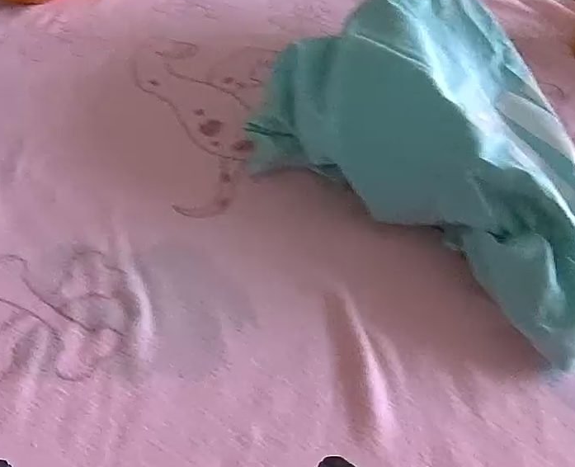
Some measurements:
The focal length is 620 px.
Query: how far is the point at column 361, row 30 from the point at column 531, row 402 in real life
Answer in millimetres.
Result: 235 millimeters
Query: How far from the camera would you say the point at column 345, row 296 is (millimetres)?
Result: 317 millimeters
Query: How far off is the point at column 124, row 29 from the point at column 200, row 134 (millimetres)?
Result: 148 millimeters
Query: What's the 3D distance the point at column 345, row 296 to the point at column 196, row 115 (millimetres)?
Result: 163 millimeters
